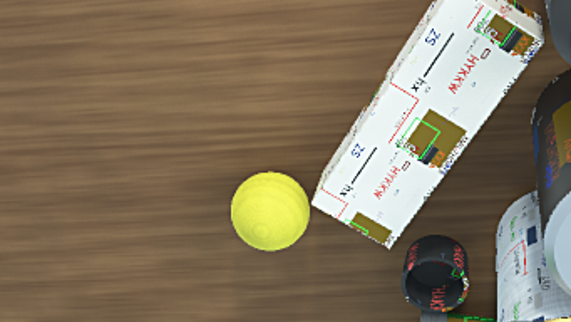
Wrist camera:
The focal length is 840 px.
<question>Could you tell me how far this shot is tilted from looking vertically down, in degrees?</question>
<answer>30°.</answer>
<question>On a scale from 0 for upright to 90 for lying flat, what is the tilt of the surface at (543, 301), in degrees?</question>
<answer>0°.</answer>
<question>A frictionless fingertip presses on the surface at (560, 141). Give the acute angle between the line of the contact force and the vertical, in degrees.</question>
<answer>90°.</answer>
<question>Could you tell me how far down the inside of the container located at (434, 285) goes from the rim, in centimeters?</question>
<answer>2.1 cm.</answer>
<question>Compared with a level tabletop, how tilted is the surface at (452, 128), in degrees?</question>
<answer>0°.</answer>
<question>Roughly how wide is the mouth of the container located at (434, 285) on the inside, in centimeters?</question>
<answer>3.3 cm.</answer>
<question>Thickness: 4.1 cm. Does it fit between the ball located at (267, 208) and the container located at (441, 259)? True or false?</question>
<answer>True.</answer>
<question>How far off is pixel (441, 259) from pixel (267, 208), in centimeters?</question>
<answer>9.8 cm.</answer>
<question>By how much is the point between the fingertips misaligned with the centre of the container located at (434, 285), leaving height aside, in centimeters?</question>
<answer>18.9 cm.</answer>
